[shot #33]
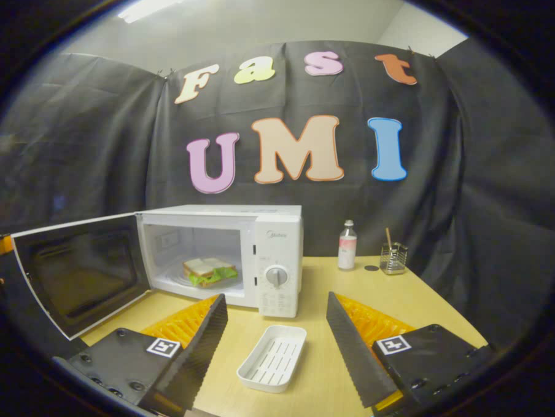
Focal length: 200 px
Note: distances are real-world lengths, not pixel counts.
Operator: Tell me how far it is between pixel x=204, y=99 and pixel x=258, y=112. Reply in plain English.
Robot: Just about 37.0 centimetres.
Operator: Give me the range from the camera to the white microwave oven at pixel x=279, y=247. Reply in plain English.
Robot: Maybe 34.5 centimetres.
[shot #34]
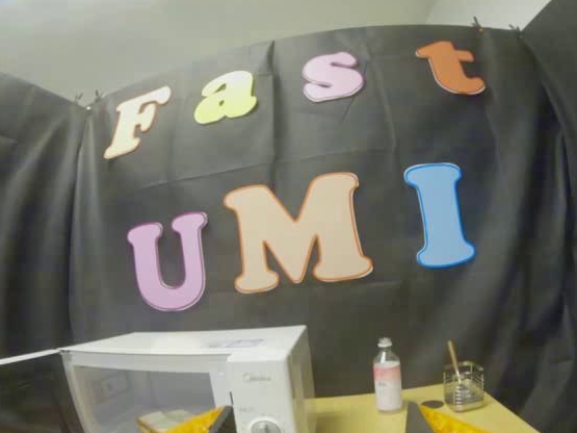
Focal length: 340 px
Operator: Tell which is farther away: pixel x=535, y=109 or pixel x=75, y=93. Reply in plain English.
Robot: That would be pixel x=75, y=93.
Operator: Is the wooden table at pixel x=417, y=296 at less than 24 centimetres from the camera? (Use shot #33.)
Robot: No.
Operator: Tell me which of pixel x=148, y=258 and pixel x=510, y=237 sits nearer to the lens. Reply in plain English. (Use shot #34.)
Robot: That's pixel x=510, y=237.
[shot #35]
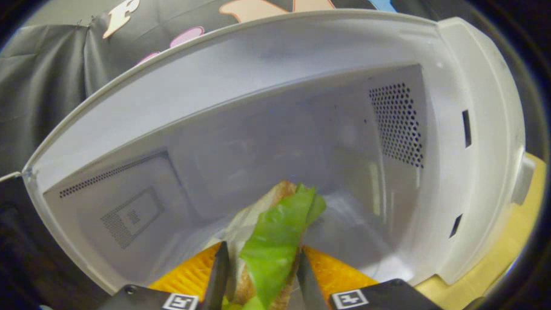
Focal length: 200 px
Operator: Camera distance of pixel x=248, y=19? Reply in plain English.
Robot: About 42.7 centimetres from the camera.
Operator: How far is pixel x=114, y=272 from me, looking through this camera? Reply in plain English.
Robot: Close to 10.2 centimetres.
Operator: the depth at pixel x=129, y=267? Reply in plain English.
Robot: I'd estimate 13.0 centimetres.
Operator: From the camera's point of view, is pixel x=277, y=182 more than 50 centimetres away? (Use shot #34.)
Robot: Yes.
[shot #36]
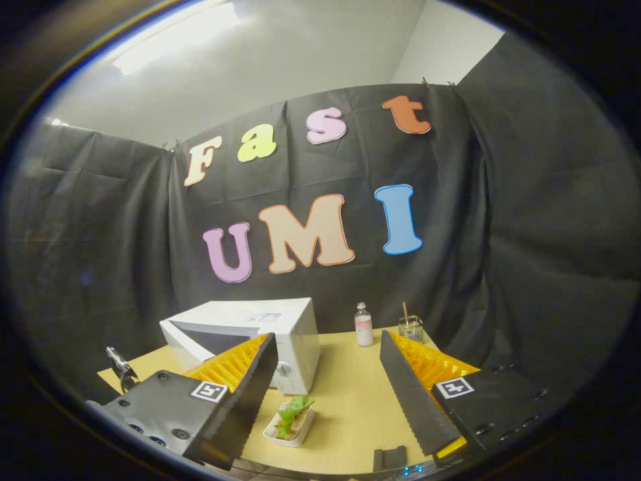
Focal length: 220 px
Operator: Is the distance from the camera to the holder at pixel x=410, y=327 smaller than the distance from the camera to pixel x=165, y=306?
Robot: Yes.
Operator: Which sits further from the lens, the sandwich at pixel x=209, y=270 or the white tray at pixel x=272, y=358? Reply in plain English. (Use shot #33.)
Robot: The sandwich sits farther back.
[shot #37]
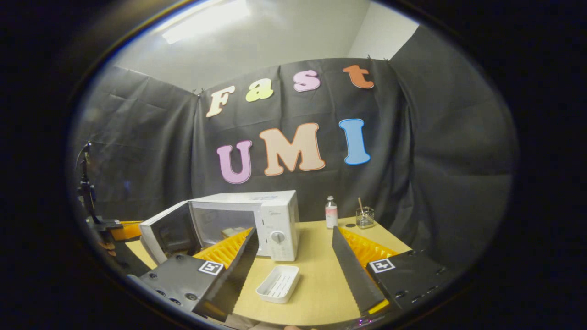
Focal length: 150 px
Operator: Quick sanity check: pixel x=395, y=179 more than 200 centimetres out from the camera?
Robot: No.
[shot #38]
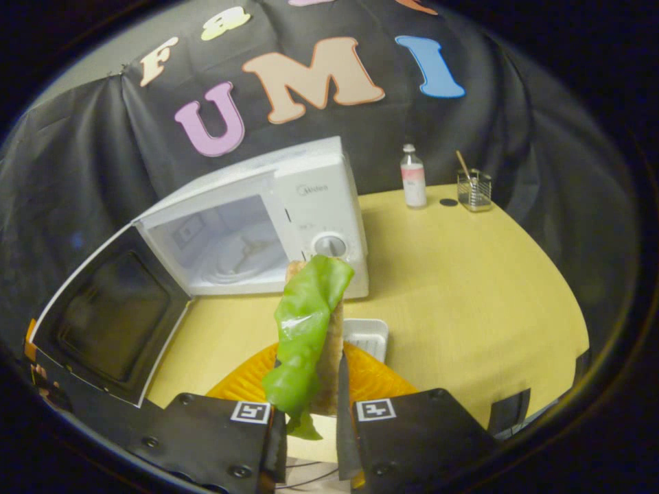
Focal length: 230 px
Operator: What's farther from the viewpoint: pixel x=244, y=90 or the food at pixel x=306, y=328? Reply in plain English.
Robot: Pixel x=244, y=90 sits farther back.
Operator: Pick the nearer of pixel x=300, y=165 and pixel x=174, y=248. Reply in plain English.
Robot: Pixel x=300, y=165 is in front.
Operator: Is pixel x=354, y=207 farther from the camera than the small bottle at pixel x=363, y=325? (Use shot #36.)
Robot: Yes.
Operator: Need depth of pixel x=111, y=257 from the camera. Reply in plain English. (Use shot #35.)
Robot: Its depth is about 11.2 centimetres.
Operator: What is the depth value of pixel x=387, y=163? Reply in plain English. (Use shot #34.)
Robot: Roughly 90.2 centimetres from the viewpoint.
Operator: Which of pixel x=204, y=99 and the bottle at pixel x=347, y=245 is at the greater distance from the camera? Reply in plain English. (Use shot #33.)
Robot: That's pixel x=204, y=99.
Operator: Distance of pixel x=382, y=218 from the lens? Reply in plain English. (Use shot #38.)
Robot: The depth is 58.8 centimetres.
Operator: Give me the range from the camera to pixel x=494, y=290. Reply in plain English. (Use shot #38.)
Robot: The depth is 29.5 centimetres.
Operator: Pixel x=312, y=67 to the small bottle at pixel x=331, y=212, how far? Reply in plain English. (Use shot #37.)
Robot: Around 119.9 centimetres.
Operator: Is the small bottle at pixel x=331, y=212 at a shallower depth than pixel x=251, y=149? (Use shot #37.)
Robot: Yes.
